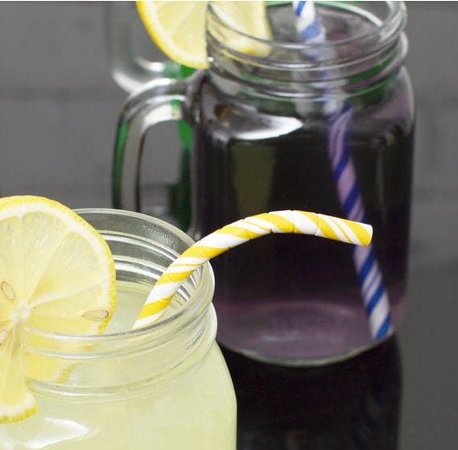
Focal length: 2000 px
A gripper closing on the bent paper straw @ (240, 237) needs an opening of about 0.6 cm.
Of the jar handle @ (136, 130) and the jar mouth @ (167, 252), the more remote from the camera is the jar handle.
